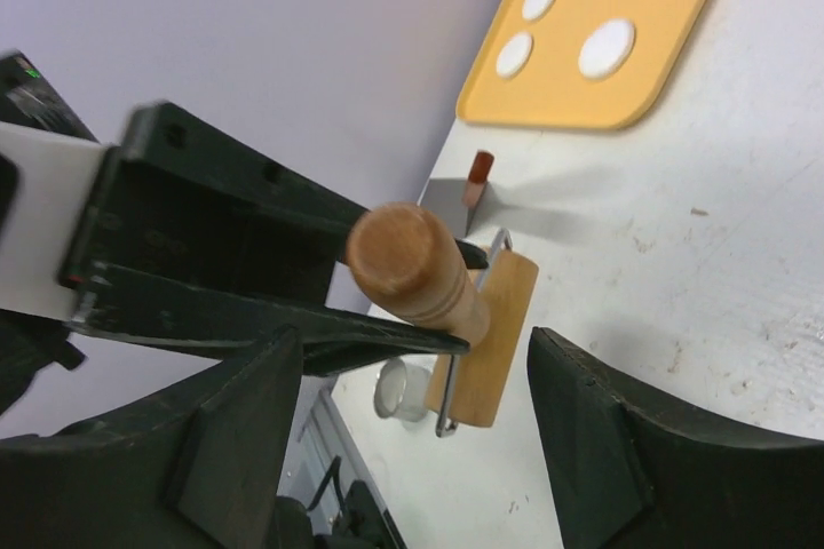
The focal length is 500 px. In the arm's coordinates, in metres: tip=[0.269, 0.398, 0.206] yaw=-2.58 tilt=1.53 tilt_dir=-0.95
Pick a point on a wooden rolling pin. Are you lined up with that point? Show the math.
Wooden rolling pin: at (405, 263)
Spot straight below the gripper: (414, 334)
Gap right in the picture ~ 0.027 m
Gap up in the picture ~ 0.001 m
Picture right, in the arm's axes = (cos(yaw), sin(yaw)) = (cos(-2.58), sin(-2.58)) = (-0.846, -0.533)
Picture up, in the arm's axes = (-sin(yaw), cos(yaw)) = (0.533, -0.846)
Move = gap right * picture right + gap up * picture up = 0.027 * (-0.846, -0.533) + 0.001 * (0.533, -0.846) = (-0.022, -0.015) m
New position = tip + move = (0.269, 0.398) + (-0.022, -0.015) = (0.247, 0.383) m
Length of the move = sqrt((-0.022)**2 + (-0.015)**2) = 0.027 m
Lined up (within 0.02 m)? 0.027 >= 0.02, so no
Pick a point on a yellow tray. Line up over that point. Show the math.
Yellow tray: at (547, 97)
Spot straight below the gripper: (414, 334)
Gap right in the picture ~ -0.058 m, ignoring height (the point only appears right of the landing spot because of the viewpoint)
Gap up in the picture ~ 0.351 m
Picture right, in the arm's axes = (cos(yaw), sin(yaw)) = (cos(-2.58), sin(-2.58)) = (-0.846, -0.533)
Picture up, in the arm's axes = (-sin(yaw), cos(yaw)) = (0.533, -0.846)
Move = gap right * picture right + gap up * picture up = -0.058 * (-0.846, -0.533) + 0.351 * (0.533, -0.846) = (0.236, -0.266) m
New position = tip + move = (0.269, 0.398) + (0.236, -0.266) = (0.505, 0.132) m
Length of the move = sqrt(0.236**2 + (-0.266)**2) = 0.356 m
Already lined up (within 0.02 m)? 0.356 >= 0.02, so no
